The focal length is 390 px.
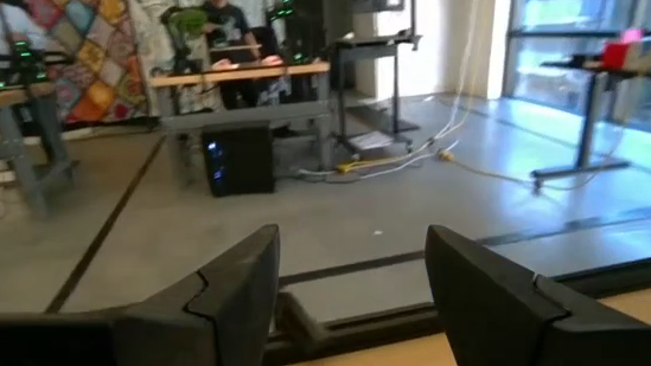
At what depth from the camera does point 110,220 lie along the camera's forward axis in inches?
108.91

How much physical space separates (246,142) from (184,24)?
102.9cm

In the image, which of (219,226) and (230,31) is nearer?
(219,226)

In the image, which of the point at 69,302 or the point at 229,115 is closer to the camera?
the point at 69,302

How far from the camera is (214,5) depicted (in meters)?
3.213

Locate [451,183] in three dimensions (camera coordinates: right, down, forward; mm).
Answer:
(989, 0, 3042)

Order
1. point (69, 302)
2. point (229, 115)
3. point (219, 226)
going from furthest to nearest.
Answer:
point (229, 115) > point (219, 226) > point (69, 302)

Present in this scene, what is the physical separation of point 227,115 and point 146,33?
1989 millimetres

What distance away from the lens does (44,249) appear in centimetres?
243.3

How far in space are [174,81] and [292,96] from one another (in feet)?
3.330

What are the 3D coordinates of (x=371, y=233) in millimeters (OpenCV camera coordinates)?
(283, 313, 2372)

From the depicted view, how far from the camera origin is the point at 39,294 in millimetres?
1989

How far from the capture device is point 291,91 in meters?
3.376

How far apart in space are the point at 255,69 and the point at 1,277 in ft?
6.953

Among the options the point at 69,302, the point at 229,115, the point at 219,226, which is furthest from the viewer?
the point at 229,115

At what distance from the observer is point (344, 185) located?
3.119 m

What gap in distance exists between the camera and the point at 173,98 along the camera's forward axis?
3.222 m

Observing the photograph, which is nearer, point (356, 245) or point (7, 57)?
point (356, 245)

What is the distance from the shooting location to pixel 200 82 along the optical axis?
286.1 cm

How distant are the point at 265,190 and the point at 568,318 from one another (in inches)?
121.75

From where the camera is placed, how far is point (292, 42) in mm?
3457

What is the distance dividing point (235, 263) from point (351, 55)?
358.3cm

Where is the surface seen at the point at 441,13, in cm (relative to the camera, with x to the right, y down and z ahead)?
(158.0, -230.9, 520.3)
